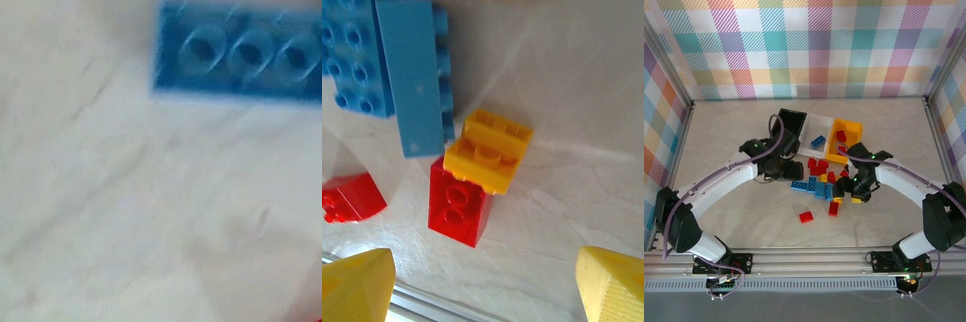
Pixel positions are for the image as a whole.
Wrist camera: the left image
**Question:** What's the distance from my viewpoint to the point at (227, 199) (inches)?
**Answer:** Depth: 9.8 inches.

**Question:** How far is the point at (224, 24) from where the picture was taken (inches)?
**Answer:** I'd estimate 8.3 inches.

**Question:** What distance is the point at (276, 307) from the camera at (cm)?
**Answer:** About 26.1 centimetres from the camera.

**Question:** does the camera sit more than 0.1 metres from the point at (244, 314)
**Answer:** Yes.

